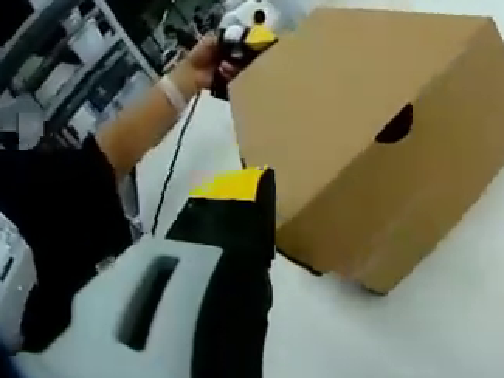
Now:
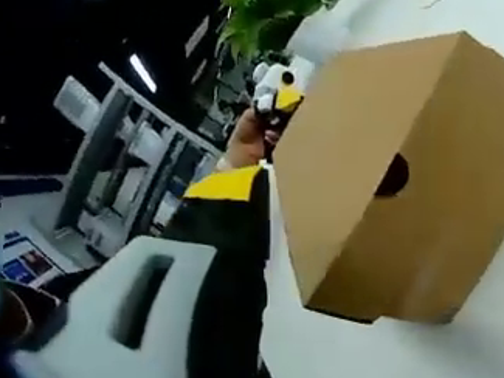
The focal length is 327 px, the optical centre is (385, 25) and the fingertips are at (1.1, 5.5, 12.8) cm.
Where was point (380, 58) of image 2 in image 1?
[383, 20]
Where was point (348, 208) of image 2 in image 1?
[338, 147]
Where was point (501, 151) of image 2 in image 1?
[484, 135]
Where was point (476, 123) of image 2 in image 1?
[476, 101]
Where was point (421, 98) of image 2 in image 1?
[442, 60]
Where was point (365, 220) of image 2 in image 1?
[357, 162]
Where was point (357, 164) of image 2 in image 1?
[355, 107]
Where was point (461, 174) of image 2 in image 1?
[449, 144]
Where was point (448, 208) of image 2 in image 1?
[428, 174]
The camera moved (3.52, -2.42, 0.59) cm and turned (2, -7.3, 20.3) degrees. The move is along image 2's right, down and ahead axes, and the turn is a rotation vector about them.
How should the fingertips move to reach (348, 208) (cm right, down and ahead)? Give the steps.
In image 1: (338, 147)
Lens distortion: noticeable, but triangulation still works here
With the camera's turn undone = (338, 147) rotated by (-2, 7.3, -20.3) degrees = (426, 161)
Shift in x = 426 - 348 = 78 px
Pixels from centre = 426 - 385 = 41 px
Depth = (focal length * move right - pixels from centre * move ahead) / shift = (327 * 3.52 - 41 * 0.59) / 78 = (1151.04 - 24.19) / 78 = 1126.85 / 78 = 14.4 cm
Right of the camera ≈ -1.9 cm
Down from the camera ≈ 9.1 cm
From the fingertips = (right, down, depth) - fingertips = (-1.9, 9.1, 14.4) - (1.1, 5.5, 12.8) = (-3.0, 3.6, 1.6) cm
Between the fingers? no
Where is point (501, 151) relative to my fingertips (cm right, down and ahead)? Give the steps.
In image 1: (484, 135)
Lens distortion: noticeable, but triangulation still works here
With the camera's turn undone = (484, 135) rotated by (-2, 7.3, -20.3) degrees = (569, 102)
Shift in x = 569 - 501 = 68 px
Pixels from centre = 569 - 385 = 184 px
Depth = (focal length * move right - pixels from centre * move ahead) / shift = (327 * 3.52 - 184 * 0.59) / 68 = (1151.04 - 108.56) / 68 = 1042.48 / 68 = 15.3 cm
Right of the camera ≈ 6.0 cm
Down from the camera ≈ 6.5 cm
From the fingertips = (right, down, depth) - fingertips = (6.0, 6.5, 15.3) - (1.1, 5.5, 12.8) = (4.9, 1.0, 2.5) cm
Between the fingers? no
